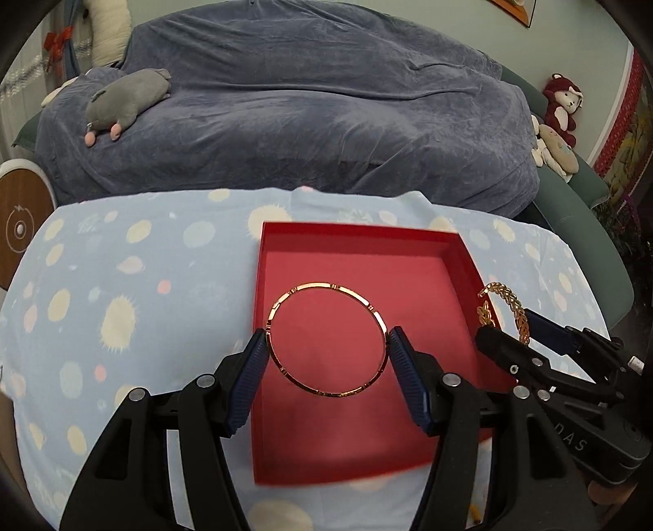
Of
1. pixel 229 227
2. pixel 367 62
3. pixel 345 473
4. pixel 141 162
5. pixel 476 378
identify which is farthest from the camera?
pixel 367 62

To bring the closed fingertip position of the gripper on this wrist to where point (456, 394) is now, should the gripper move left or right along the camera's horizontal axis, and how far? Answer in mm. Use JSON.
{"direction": "right", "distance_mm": 41}

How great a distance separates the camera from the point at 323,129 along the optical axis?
0.683 metres

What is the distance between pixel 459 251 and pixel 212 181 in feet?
2.376

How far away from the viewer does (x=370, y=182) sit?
2.614 feet

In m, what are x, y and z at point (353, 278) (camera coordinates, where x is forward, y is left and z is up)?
(0.284, -0.030, -0.015)

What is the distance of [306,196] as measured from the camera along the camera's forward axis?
0.355m

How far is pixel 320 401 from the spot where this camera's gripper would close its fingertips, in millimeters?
108

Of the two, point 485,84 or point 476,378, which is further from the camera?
point 485,84

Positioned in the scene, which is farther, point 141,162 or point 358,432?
point 141,162

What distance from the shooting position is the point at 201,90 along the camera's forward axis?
80.8 cm

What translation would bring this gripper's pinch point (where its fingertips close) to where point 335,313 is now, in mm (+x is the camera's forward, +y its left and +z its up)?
(119, -9, -14)

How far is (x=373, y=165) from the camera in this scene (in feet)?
2.459

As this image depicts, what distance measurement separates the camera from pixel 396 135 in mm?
724

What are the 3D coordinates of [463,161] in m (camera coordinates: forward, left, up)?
(0.772, -0.505, 0.382)

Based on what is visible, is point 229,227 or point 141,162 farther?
point 141,162

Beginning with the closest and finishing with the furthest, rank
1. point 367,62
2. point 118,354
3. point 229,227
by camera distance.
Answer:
point 118,354
point 229,227
point 367,62

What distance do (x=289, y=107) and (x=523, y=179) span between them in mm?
1035

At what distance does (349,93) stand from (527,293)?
98.6cm

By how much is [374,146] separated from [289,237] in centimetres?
58.9

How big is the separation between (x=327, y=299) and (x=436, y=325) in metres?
0.128

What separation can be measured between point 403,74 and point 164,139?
1018 millimetres

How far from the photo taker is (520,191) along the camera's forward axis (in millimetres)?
855

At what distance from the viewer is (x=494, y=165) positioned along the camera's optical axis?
0.797m

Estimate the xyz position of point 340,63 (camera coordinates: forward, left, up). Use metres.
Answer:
(0.821, -0.060, 0.860)

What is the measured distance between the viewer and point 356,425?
187 mm

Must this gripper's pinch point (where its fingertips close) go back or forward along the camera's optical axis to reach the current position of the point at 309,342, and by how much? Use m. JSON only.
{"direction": "forward", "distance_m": 0.097}
